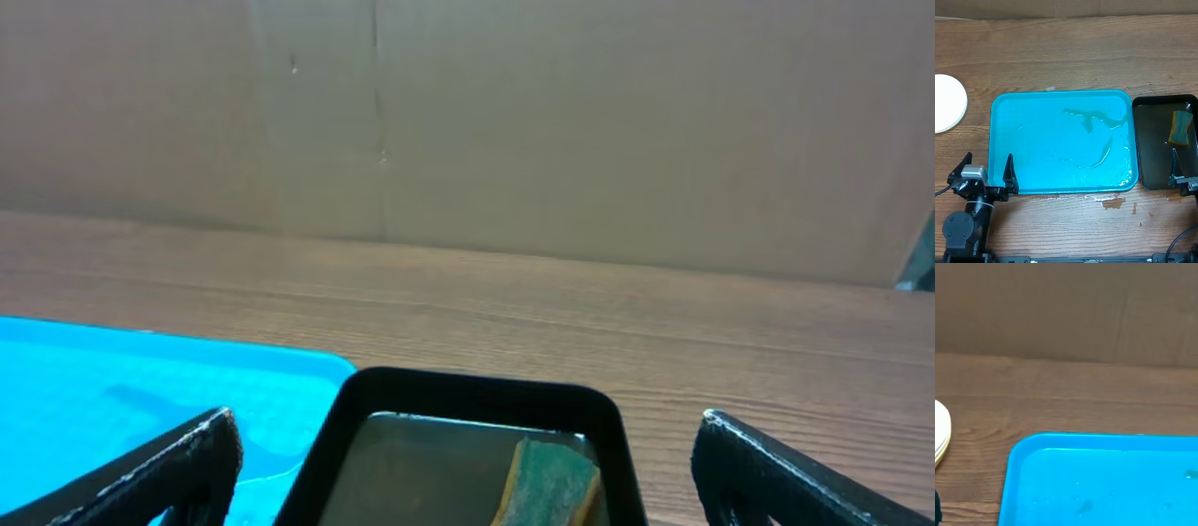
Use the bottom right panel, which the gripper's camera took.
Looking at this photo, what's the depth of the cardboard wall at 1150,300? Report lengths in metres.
Approx. 0.563 m.

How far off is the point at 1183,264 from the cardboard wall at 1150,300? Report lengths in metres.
Approx. 0.085 m.

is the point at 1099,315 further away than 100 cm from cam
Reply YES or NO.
NO.

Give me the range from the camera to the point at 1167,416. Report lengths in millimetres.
Approx. 462 mm.

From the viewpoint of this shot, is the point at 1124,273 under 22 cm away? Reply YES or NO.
NO.

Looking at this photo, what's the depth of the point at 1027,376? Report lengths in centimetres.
Approx. 54.4 cm.

